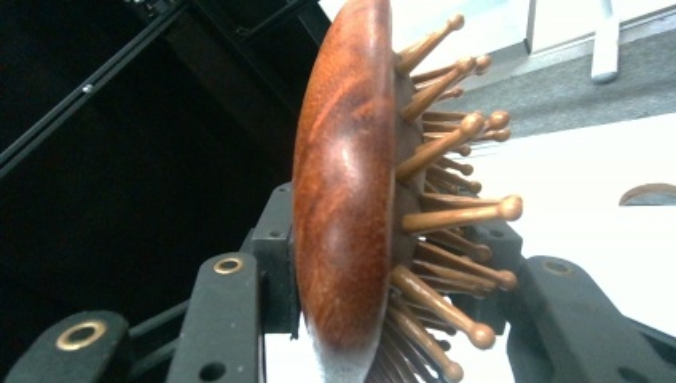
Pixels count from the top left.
- distant one of the spot at <198, 158>, the brush at <343, 198>: the spot at <198, 158>
- the spot at <120, 43> range from camera: 111.0cm
- the spot at <161, 19> depth value: 117.0cm
- the spot at <526, 134> camera distance: 117.3cm
- range to the spot at <343, 110>: 6.6cm
- the spot at <150, 136> camera range: 115.3cm
- the spot at <652, 307> distance from viewpoint: 24.5cm
